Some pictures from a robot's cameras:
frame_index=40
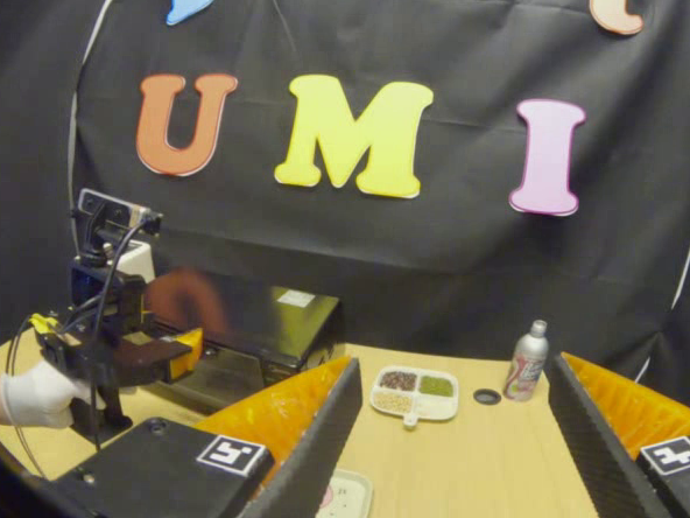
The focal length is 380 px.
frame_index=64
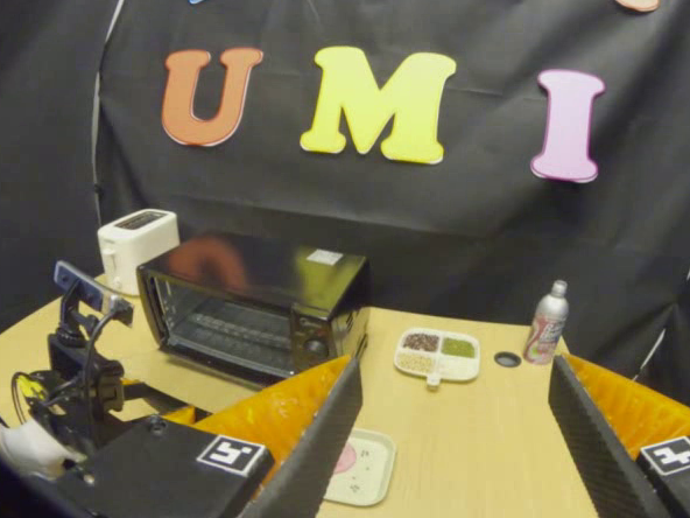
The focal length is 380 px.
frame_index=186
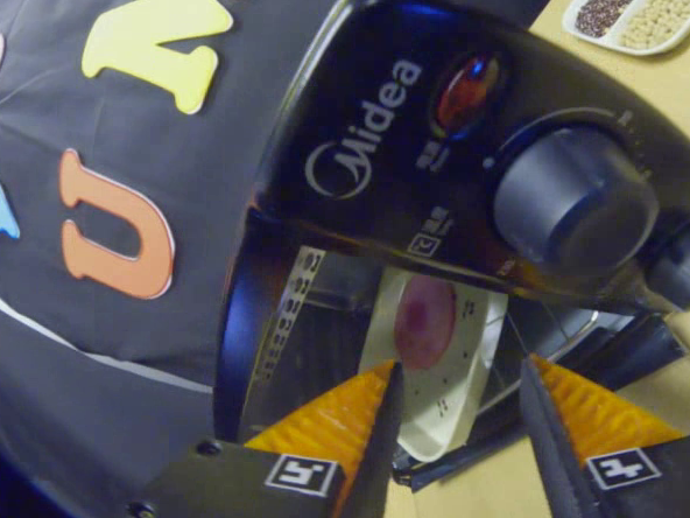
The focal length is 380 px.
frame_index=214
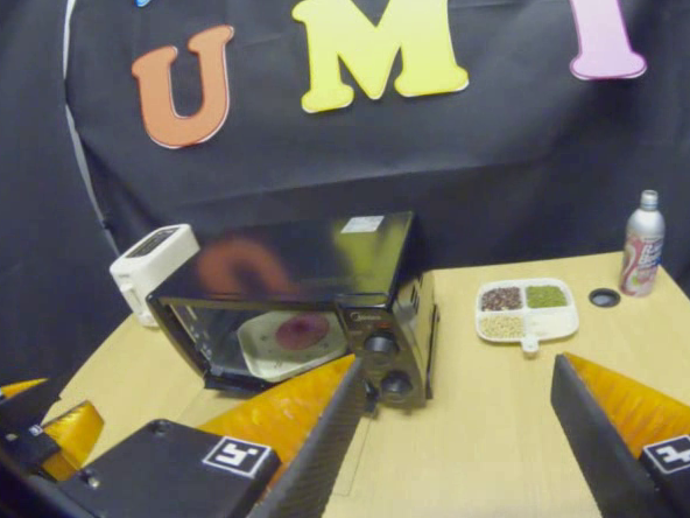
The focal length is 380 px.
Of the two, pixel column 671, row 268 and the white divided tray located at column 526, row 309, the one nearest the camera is the white divided tray located at column 526, row 309.
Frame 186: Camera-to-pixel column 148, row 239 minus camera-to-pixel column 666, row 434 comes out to 61.3 centimetres.
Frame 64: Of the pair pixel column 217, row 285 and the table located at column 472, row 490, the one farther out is pixel column 217, row 285.
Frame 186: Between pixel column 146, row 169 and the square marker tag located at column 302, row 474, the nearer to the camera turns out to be the square marker tag located at column 302, row 474.
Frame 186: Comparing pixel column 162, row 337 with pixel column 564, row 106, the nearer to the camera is pixel column 564, row 106.
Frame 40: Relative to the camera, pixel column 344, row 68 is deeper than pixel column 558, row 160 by 10.8 centimetres.
